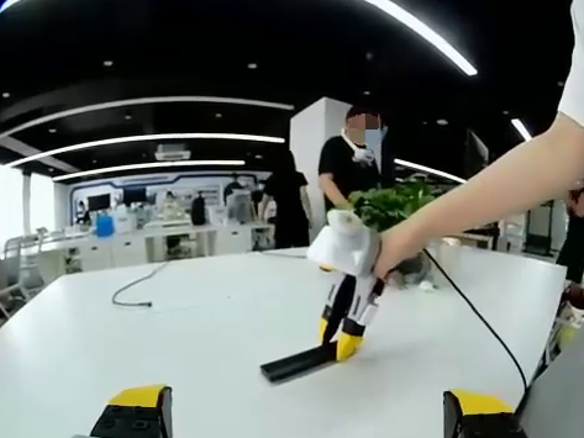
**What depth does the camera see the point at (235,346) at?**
I'd say 38.1 centimeters.

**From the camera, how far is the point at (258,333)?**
It's about 42.7 centimeters away.

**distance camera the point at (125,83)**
Looks like 244.4 centimeters.

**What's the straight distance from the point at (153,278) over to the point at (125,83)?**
Around 302.1 centimeters.

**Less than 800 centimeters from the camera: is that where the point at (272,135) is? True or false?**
True.

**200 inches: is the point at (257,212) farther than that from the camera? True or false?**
False.

